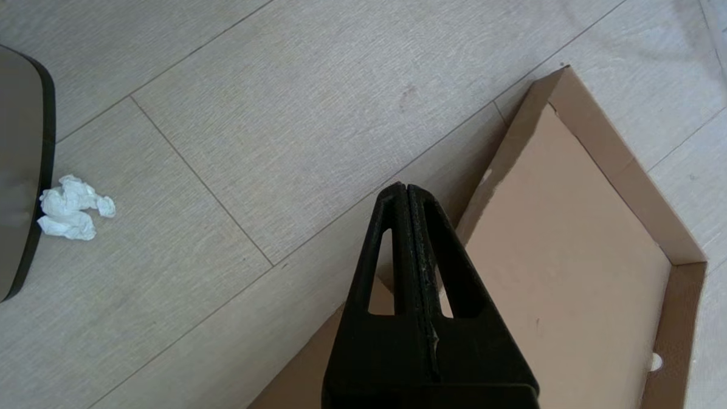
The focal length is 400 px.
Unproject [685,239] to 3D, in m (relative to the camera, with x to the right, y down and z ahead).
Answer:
(0.410, 0.045, 0.491)

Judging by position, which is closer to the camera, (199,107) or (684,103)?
(199,107)

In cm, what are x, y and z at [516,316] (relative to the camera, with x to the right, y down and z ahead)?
(14.0, 10.2, 35.5)

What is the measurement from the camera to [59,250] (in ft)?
1.155

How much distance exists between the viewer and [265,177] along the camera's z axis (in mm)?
389

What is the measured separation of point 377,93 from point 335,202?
0.119m

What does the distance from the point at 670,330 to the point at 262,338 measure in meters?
0.484

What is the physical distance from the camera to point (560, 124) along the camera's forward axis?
45.0 centimetres

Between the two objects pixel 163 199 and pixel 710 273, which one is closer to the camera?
pixel 163 199

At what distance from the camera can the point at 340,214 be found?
0.413 metres

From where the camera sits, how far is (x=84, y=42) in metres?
0.335

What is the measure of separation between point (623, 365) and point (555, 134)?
0.268 meters

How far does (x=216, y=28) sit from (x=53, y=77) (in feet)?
0.450

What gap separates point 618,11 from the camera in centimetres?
46.0

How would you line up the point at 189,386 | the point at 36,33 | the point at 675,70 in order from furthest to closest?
the point at 675,70 → the point at 189,386 → the point at 36,33

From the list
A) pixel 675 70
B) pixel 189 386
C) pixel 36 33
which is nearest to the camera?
pixel 36 33

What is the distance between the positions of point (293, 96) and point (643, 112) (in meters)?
0.431

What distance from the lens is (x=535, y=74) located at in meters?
0.445

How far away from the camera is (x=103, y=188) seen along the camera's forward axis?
0.354 meters

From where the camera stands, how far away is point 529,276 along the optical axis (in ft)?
1.239

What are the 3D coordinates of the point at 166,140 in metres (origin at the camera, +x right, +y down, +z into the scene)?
(-0.178, -0.058, 0.362)

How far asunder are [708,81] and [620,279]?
29.2 cm

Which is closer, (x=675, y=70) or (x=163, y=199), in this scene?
(x=163, y=199)
